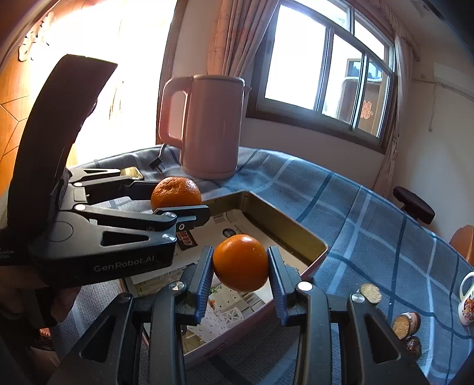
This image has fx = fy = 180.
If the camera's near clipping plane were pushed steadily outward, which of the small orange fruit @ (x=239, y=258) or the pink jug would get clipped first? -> the small orange fruit
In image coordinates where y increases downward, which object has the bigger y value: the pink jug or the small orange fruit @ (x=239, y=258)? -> the small orange fruit
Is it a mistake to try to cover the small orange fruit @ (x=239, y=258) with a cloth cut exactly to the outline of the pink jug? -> no
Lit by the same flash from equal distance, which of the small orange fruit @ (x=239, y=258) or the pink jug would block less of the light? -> the small orange fruit
